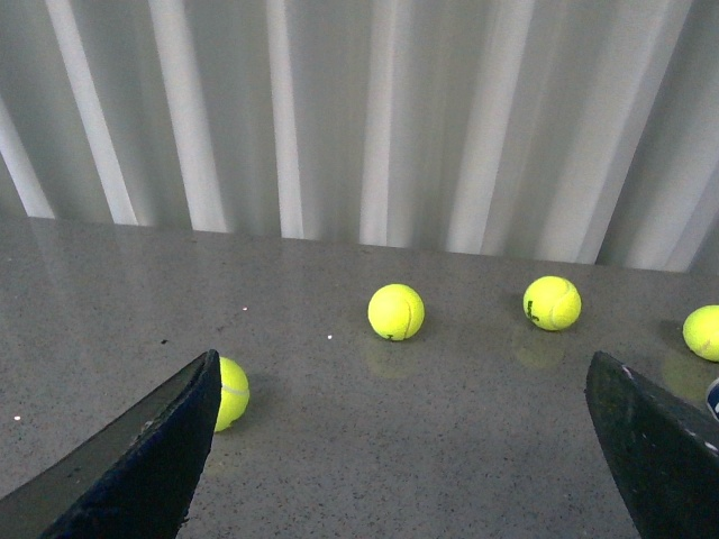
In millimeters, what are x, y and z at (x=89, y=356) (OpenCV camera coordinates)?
(-299, 89, 493)

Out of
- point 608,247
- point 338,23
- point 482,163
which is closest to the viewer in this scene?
point 338,23

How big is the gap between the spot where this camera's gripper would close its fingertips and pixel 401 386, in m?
0.39

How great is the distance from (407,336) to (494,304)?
0.540ft

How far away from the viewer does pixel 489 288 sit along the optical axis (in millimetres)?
664

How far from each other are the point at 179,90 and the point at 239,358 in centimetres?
40.6

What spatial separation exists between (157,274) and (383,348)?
1.156 ft

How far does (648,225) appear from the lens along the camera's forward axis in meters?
0.70

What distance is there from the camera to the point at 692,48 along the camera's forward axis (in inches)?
22.75

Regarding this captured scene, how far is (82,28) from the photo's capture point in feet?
1.98

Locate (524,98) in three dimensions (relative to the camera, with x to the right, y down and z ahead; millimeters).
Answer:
(227, -245, 613)

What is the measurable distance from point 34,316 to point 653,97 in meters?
0.85

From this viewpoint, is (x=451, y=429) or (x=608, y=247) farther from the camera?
(x=608, y=247)

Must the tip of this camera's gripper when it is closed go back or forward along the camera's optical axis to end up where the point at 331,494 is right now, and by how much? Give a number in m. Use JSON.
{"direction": "forward", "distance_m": 0.267}

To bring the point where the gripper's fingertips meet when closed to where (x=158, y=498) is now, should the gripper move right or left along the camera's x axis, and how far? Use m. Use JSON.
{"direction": "left", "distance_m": 0.043}

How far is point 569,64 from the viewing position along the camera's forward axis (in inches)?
23.61

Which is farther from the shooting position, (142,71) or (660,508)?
(142,71)

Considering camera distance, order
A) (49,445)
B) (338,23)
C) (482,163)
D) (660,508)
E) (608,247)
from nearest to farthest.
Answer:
(660,508)
(49,445)
(338,23)
(482,163)
(608,247)

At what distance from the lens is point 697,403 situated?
479 mm

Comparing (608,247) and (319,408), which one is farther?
(608,247)

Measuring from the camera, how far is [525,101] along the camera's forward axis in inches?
24.27

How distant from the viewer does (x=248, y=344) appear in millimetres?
524

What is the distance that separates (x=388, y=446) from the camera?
412 millimetres

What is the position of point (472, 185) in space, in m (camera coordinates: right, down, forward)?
(0.172, -0.137, 0.681)

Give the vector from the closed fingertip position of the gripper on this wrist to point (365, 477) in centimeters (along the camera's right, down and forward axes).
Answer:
(-0.3, 15.2, 28.1)

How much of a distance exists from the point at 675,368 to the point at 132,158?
828mm

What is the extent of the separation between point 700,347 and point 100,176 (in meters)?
0.90
